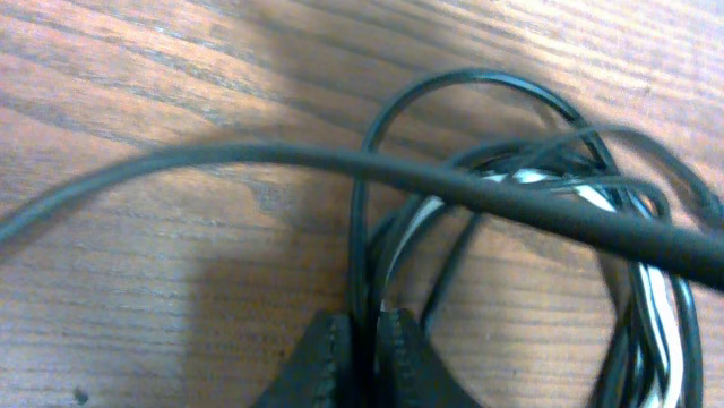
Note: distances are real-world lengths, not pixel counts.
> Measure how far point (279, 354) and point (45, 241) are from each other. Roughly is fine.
Going straight from point (279, 354) to point (45, 241) covers 0.07 metres.
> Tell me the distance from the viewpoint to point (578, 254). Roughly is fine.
Looking through the camera, point (578, 254) is about 0.13 metres away.
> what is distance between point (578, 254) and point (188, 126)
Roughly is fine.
Measured point to point, point (578, 254) and point (188, 126) are 0.14 metres apart.
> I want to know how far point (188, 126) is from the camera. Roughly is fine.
Looking through the camera, point (188, 126) is about 0.11 metres away.
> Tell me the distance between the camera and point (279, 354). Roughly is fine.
Point (279, 354) has a depth from the camera of 0.10 metres.
